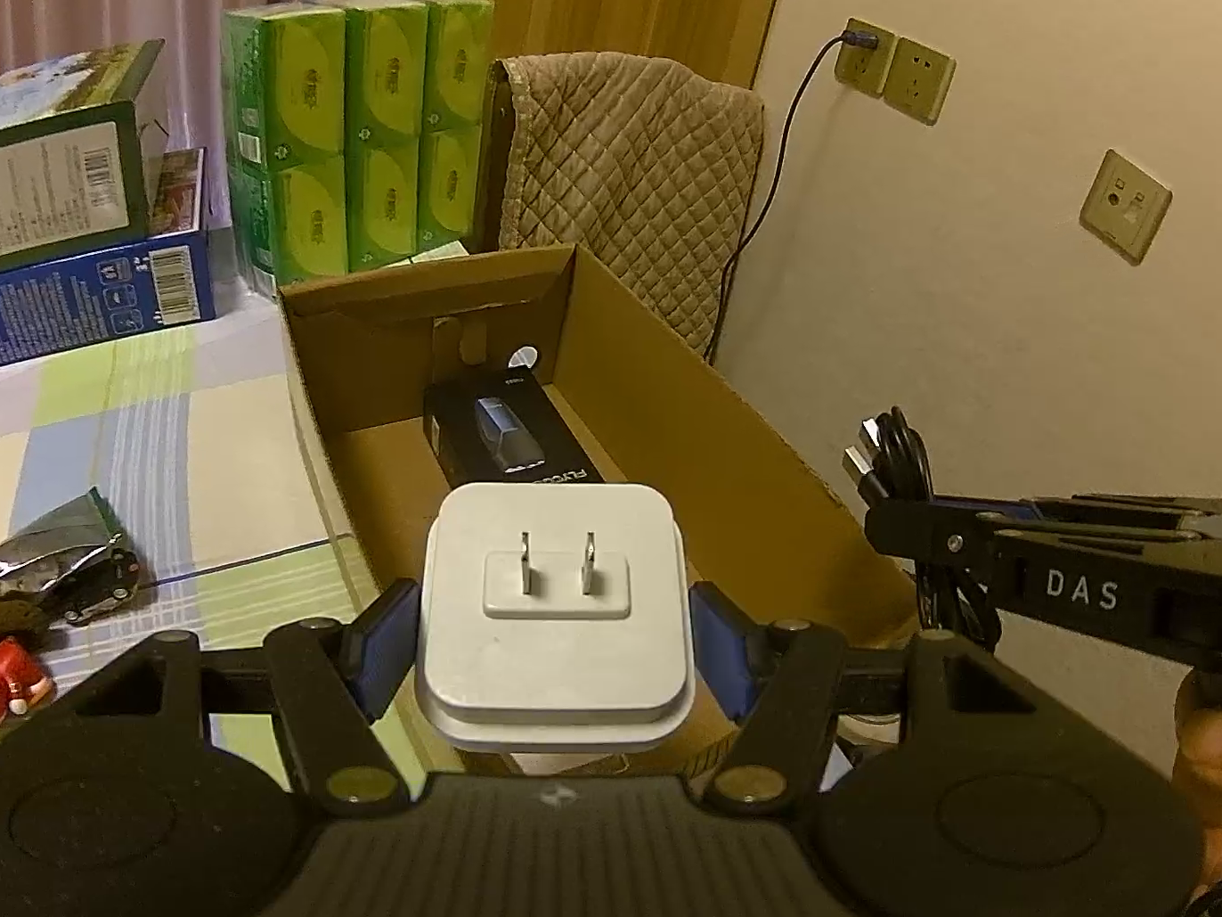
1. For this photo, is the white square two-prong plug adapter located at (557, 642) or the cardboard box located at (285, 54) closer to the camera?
The white square two-prong plug adapter
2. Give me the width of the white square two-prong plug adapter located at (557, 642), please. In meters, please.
0.054m
